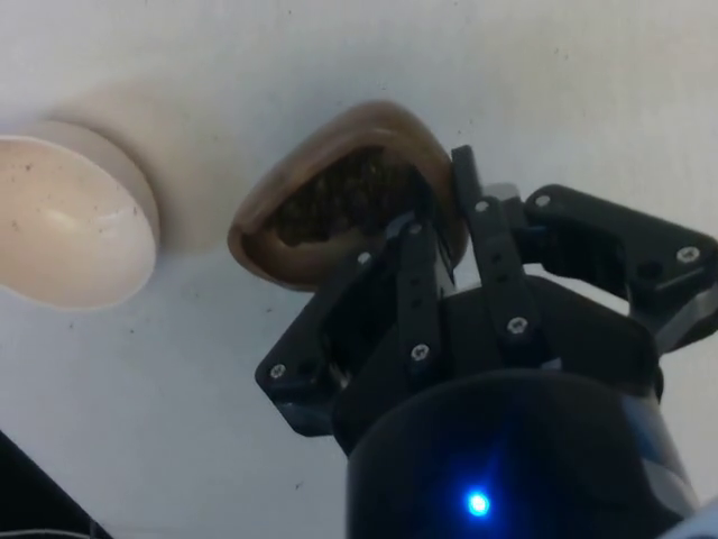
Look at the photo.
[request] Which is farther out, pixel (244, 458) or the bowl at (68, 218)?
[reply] pixel (244, 458)
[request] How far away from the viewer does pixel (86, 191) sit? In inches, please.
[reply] 16.7 inches
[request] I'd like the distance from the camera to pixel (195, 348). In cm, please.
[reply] 51.5 centimetres
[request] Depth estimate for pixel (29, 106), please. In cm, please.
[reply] 39.2 centimetres
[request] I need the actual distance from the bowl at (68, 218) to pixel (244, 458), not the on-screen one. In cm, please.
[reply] 27.1 centimetres
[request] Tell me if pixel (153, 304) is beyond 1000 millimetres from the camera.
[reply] no
